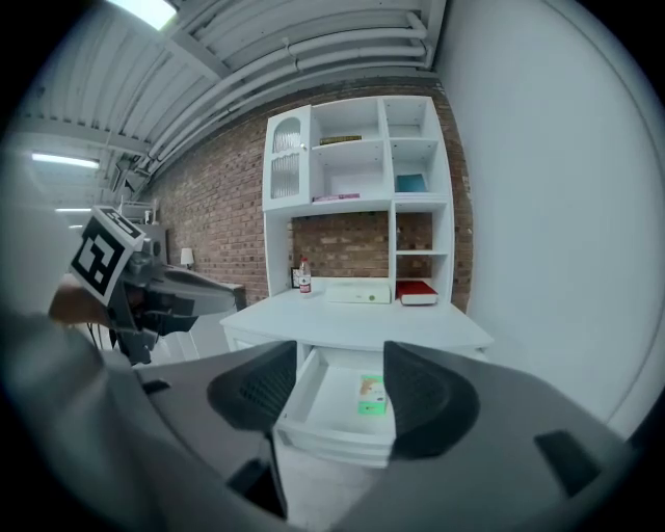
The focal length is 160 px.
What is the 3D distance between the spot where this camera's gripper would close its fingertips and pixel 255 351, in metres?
0.051

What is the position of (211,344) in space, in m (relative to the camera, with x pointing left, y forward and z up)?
(0.966, 0.951, -0.612)

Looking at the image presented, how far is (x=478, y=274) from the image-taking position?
32.45 inches

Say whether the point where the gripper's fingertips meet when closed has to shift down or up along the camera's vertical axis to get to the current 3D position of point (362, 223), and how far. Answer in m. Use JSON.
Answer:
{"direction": "up", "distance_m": 0.335}

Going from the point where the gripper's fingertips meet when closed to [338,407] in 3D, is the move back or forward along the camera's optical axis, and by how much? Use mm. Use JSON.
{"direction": "forward", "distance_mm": 224}

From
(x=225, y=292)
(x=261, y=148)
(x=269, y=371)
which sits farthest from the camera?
(x=261, y=148)

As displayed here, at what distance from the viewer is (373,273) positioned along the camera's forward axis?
41.84 inches

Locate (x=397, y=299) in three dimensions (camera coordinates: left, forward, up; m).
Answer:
(-0.317, 0.773, -0.178)

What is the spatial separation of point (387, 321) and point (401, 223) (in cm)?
68.4

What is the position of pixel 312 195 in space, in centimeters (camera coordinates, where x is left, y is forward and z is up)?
(12.8, 79.3, 37.3)

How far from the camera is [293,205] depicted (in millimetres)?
783

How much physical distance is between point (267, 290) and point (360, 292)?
898 millimetres

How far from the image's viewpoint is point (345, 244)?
1.081 metres

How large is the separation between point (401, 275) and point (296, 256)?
776 mm

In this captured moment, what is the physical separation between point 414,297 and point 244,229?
1.411 meters

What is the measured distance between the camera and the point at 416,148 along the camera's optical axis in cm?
68.4

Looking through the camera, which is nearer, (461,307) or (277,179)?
(277,179)

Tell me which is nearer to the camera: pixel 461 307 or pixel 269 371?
pixel 269 371

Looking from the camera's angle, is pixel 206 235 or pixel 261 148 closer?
pixel 261 148

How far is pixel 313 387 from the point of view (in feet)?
1.332

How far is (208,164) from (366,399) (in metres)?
2.409

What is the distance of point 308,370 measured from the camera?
412mm

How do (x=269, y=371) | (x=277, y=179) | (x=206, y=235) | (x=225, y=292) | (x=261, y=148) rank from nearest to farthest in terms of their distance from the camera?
(x=269, y=371)
(x=225, y=292)
(x=277, y=179)
(x=261, y=148)
(x=206, y=235)

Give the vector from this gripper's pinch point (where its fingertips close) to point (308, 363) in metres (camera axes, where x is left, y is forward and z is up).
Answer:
(0.077, 0.314, -0.238)

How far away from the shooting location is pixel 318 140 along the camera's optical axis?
834 mm

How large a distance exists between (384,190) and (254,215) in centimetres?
107.5

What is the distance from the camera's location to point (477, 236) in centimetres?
82.2
